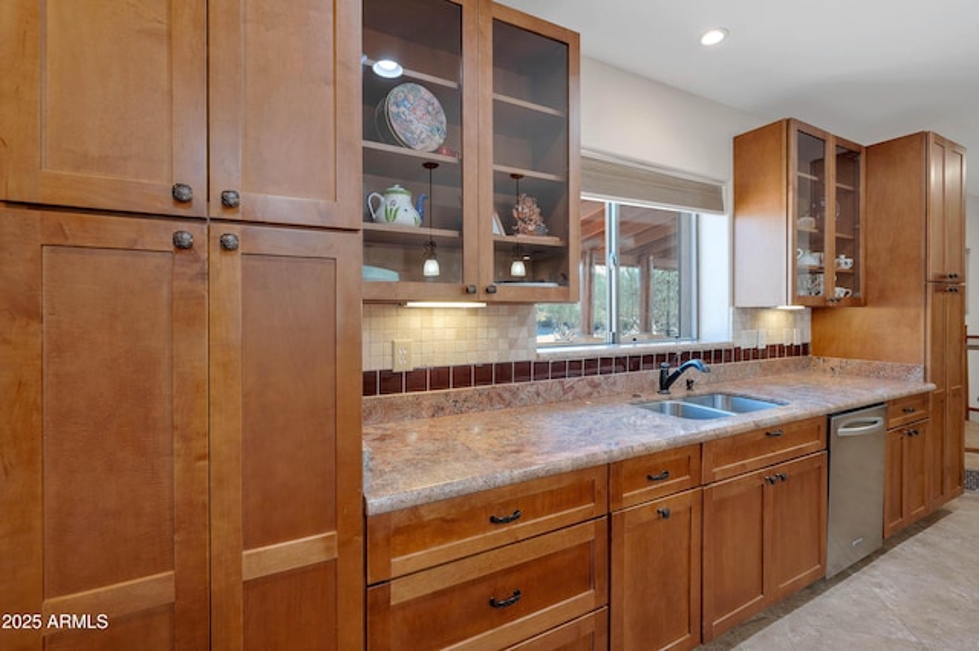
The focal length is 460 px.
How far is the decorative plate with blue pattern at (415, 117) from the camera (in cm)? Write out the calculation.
Opposite edges: (415, 83), (415, 150)
Real size: about 23.0 cm
Size in the image = 150 - 83 = 67 px
Distance from the camera = focal length * real size / size in the image = 460 * 23.0 / 67 = 157.9 cm
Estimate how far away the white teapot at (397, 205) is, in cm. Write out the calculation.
Opposite edges: (366, 199), (427, 199)
Real size: about 20.4 cm
Size in the image = 427 - 366 = 61 px
Distance from the camera = focal length * real size / size in the image = 460 * 20.4 / 61 = 153.8 cm
